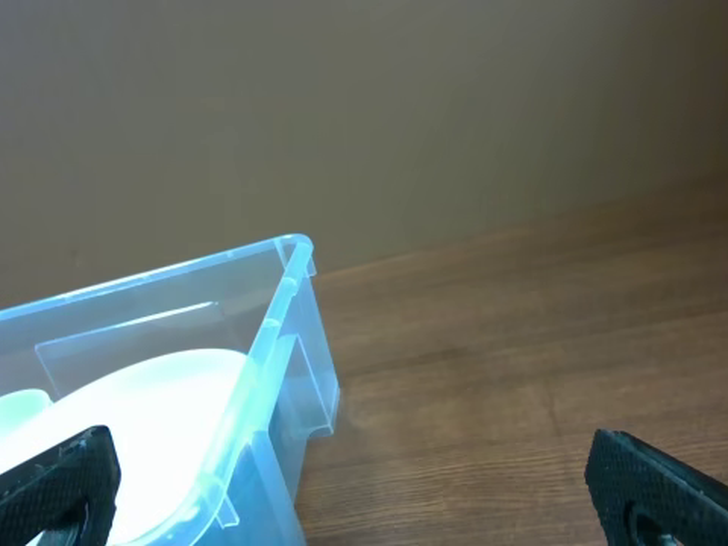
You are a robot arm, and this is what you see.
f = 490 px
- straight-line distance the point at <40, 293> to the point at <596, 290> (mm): 712
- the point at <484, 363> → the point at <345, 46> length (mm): 355
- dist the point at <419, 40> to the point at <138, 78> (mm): 311
